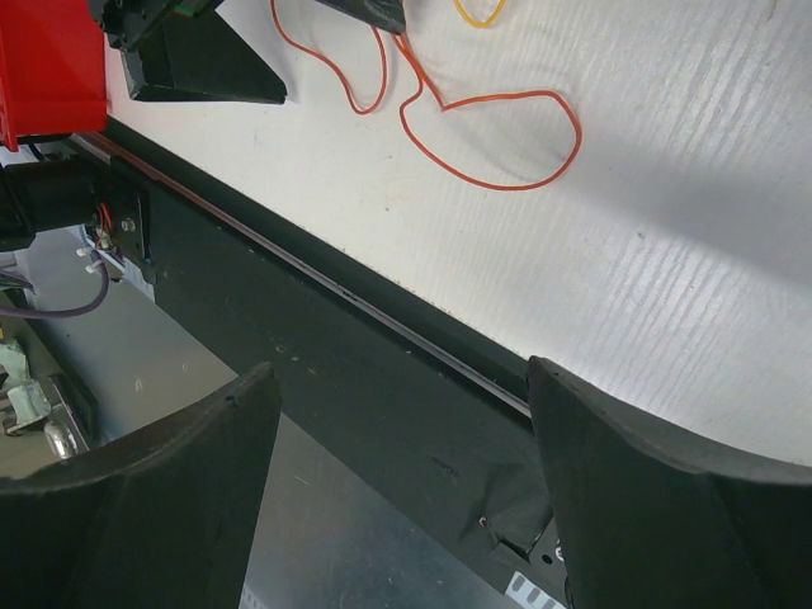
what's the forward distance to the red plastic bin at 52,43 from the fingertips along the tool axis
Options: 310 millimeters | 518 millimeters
310 millimeters
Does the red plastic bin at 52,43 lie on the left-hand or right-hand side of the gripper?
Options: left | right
left
